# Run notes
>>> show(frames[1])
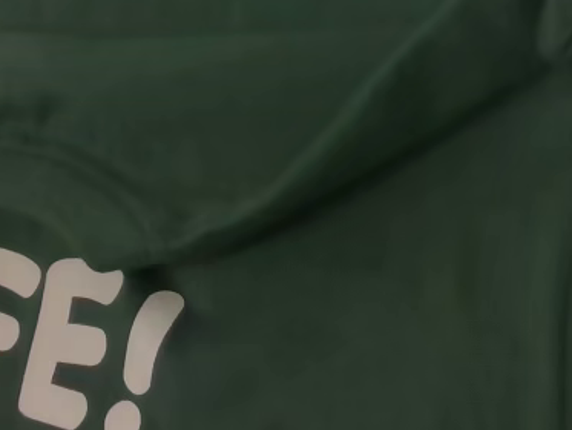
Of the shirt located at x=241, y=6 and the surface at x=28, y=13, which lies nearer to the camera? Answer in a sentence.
The closer one is the shirt located at x=241, y=6.
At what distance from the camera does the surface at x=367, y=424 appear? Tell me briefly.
Approximately 264 millimetres.
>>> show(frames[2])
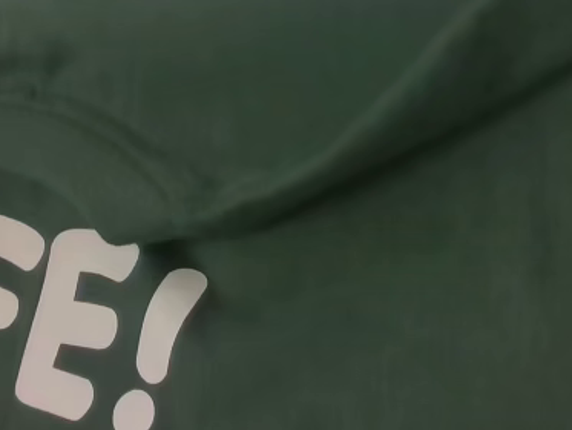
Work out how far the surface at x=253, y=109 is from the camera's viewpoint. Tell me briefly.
281 millimetres, roughly.
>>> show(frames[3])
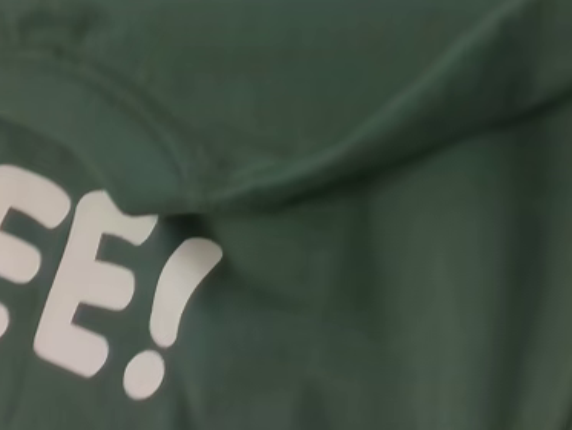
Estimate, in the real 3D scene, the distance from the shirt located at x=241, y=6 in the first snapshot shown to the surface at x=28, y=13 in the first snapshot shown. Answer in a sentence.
My estimate is 105 millimetres.
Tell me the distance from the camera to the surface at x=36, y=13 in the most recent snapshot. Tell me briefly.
Somewhere near 325 millimetres.
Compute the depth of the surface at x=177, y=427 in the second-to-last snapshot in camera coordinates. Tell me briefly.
Roughly 257 millimetres.
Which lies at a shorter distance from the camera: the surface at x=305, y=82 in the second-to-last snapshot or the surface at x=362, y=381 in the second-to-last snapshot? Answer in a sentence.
The surface at x=362, y=381 in the second-to-last snapshot is in front.
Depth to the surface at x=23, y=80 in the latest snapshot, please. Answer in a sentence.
It's 321 millimetres away.
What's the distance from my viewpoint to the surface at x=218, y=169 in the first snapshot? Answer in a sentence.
I'd say 314 millimetres.
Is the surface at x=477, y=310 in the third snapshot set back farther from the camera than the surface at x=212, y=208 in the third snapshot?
no
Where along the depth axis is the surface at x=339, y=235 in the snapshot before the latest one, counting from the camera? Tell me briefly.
Roughly 257 millimetres from the viewpoint.
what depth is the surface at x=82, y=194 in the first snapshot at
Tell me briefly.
Approximately 340 millimetres.
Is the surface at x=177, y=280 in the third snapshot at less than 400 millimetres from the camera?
yes
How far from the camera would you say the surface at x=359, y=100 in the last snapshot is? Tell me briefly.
About 267 millimetres from the camera.
